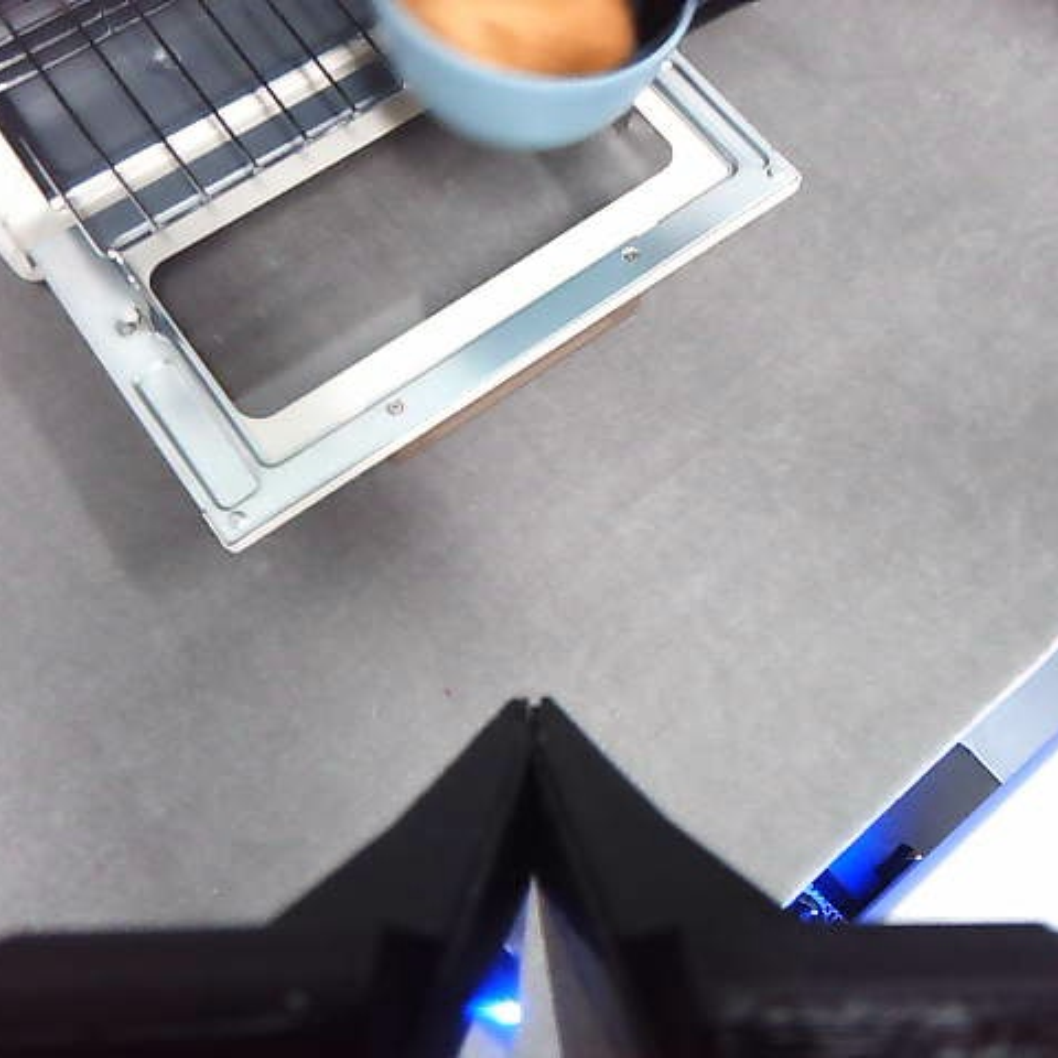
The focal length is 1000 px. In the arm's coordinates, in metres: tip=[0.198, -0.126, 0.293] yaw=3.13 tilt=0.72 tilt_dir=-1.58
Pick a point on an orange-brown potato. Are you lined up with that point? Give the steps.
Orange-brown potato: pixel (560, 45)
Where the gripper would land, going straight down: (534, 870)
Gap right in the picture ~ 0.011 m
Gap up in the picture ~ 0.311 m
Picture right, in the arm's axes = (cos(yaw), sin(yaw)) = (cos(3.13), sin(3.13)) = (-1.000, 0.012)
Picture up, in the arm's axes = (-sin(yaw), cos(yaw)) = (-0.012, -1.000)
Move = gap right * picture right + gap up * picture up = 0.011 * (-1.000, 0.012) + 0.311 * (-0.012, -1.000) = (-0.015, -0.311) m
Target = tip + move = (0.198, -0.126) + (-0.015, -0.311) = (0.183, -0.437) m
Length of the move = sqrt((-0.015)**2 + (-0.311)**2) = 0.311 m
Lined up (within 0.02 m)? 0.311 >= 0.02, so no
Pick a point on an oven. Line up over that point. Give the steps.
Oven: pixel (300, 276)
Where the gripper would land, going straight down: (534, 870)
Gap right in the picture ~ -0.108 m
Gap up in the picture ~ 0.264 m
Picture right, in the arm's axes = (cos(yaw), sin(yaw)) = (cos(3.13), sin(3.13)) = (-1.000, 0.012)
Picture up, in the arm's axes = (-sin(yaw), cos(yaw)) = (-0.012, -1.000)
Move = gap right * picture right + gap up * picture up = -0.108 * (-1.000, 0.012) + 0.264 * (-0.012, -1.000) = (0.105, -0.265) m
Target = tip + move = (0.198, -0.126) + (0.105, -0.265) = (0.303, -0.391) m
Length of the move = sqrt(0.105**2 + (-0.265)**2) = 0.285 m
Lined up to begin with (within 0.02 m)? 0.285 >= 0.02, so no
